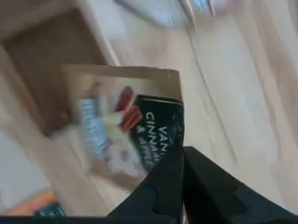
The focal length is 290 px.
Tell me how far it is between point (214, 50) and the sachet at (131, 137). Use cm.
20.7 centimetres
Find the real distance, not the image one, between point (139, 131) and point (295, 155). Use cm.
29.7 centimetres
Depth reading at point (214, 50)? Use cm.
30.1 centimetres
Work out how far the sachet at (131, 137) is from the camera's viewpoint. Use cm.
12.4 centimetres
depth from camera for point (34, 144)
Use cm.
27.1 centimetres
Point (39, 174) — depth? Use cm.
27.6 centimetres
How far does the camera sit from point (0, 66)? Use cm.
25.3 centimetres
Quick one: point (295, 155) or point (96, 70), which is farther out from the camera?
point (295, 155)
